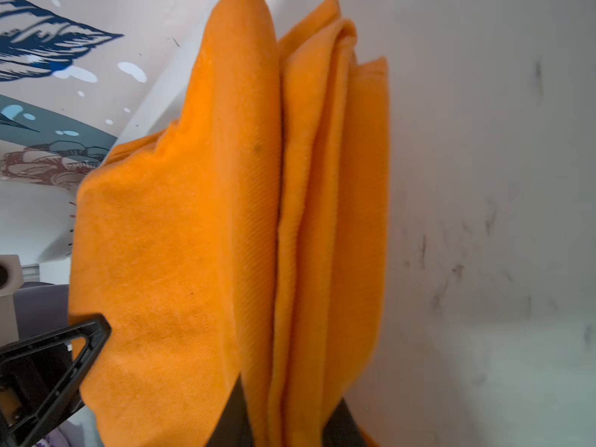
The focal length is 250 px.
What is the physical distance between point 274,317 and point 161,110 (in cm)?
25.9

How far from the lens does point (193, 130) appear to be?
14.1 cm

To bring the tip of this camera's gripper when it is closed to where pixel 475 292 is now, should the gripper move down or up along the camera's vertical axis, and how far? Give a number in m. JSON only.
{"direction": "up", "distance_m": 0.024}

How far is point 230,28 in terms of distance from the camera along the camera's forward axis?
8.5 cm

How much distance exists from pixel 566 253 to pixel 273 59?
0.381 feet

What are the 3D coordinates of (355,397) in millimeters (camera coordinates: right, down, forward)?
(29, 84, 133)

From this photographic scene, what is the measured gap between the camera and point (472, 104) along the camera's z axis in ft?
0.35

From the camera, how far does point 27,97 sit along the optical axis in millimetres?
252

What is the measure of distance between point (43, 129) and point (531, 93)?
45.0 centimetres

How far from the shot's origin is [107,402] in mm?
155

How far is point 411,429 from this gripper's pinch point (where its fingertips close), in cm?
7.2

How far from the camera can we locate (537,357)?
9.6cm

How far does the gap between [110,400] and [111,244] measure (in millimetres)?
95

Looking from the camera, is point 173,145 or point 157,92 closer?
point 173,145

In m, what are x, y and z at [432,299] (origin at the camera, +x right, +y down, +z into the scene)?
(0.058, 0.031, 0.114)

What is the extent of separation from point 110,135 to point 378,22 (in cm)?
35.5

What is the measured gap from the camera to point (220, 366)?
0.432 ft

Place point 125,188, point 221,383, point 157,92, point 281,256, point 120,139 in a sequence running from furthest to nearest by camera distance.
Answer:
point 120,139
point 157,92
point 125,188
point 221,383
point 281,256

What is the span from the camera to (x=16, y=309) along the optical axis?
15.3cm

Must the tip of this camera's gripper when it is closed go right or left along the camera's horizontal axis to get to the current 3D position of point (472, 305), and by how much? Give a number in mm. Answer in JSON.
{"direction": "right", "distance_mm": 76}

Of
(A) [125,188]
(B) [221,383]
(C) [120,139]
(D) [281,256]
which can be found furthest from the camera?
(C) [120,139]

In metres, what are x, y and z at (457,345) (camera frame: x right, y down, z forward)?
(0.066, 0.047, 0.109)

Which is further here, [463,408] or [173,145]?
[173,145]

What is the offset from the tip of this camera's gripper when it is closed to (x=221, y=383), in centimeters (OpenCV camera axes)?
(-3.5, 2.9, 3.6)

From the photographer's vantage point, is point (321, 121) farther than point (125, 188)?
No

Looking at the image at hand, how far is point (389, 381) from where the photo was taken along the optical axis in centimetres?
12.4

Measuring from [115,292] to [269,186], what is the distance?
15.3 cm
